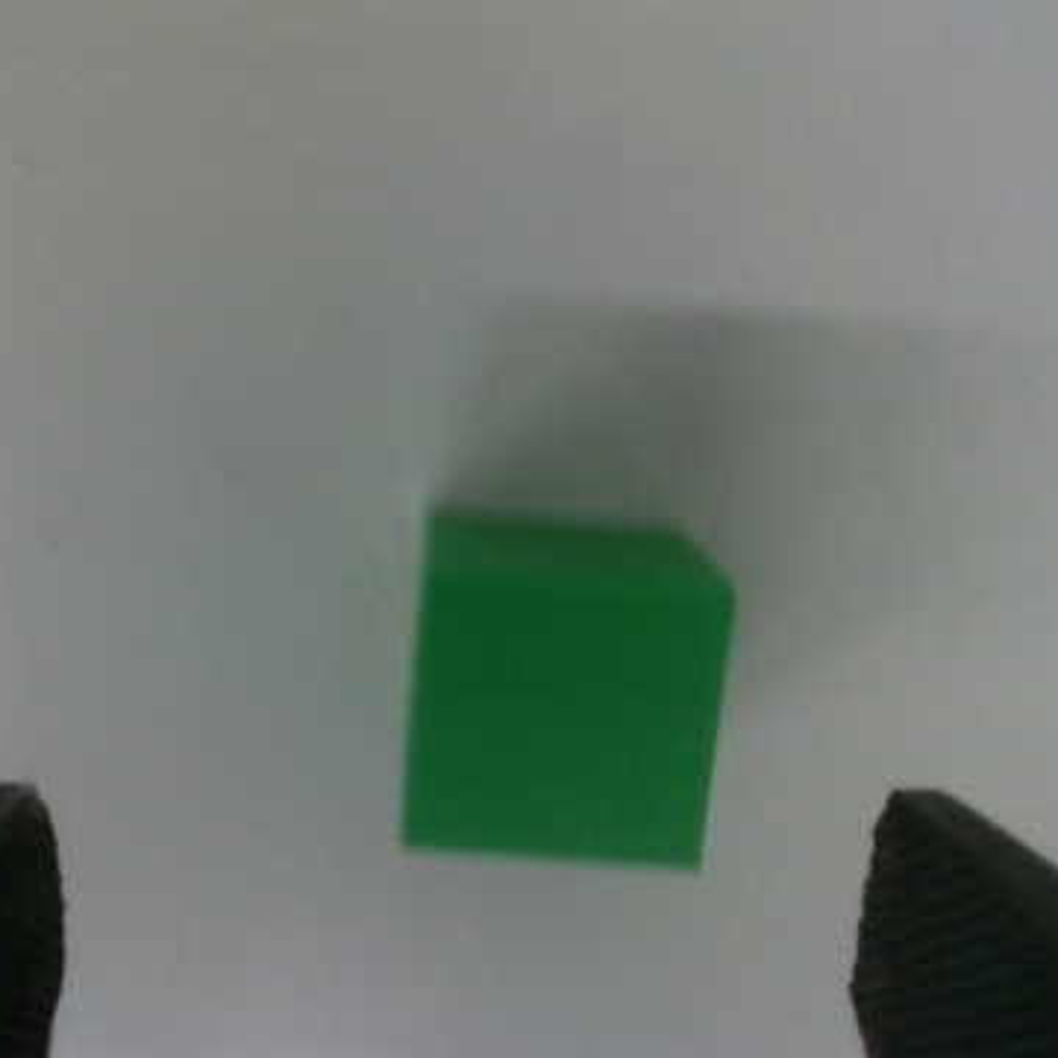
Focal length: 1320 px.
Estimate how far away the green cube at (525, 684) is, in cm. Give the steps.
Real size ~ 4.6 cm
Edge pixels: (411, 674), (721, 703)
Size in the image = sqrt((721 - 411)**2 + (703 - 674)**2) = 311 px
Distance from the camera = focal length * real size / size in the image = 1320 * 4.6 / 311 = 19.5 cm
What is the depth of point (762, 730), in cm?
25.3
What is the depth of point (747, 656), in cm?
25.0
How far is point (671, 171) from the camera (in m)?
0.233
